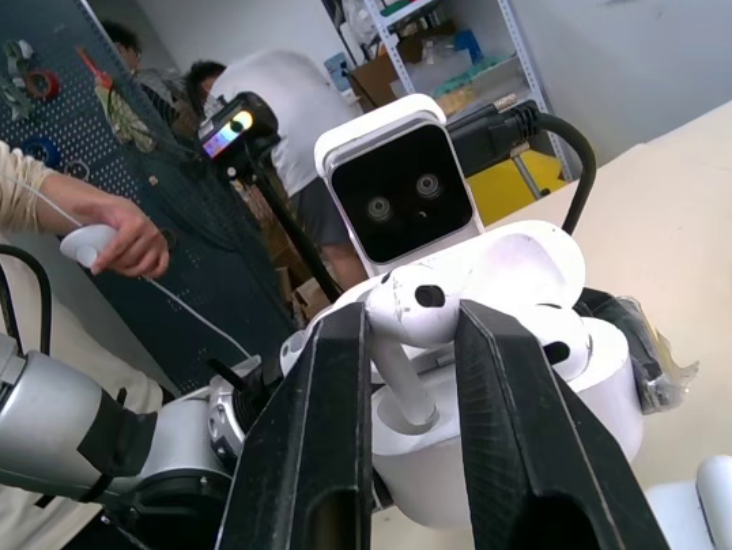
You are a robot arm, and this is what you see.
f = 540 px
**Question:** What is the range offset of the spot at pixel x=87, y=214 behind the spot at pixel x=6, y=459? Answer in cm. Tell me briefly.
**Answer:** 50.5 centimeters more distance.

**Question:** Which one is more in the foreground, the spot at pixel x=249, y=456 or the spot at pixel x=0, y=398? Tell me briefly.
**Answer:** The spot at pixel x=249, y=456 is closest.

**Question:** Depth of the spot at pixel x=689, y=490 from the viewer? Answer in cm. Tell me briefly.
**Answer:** About 23.4 centimeters.

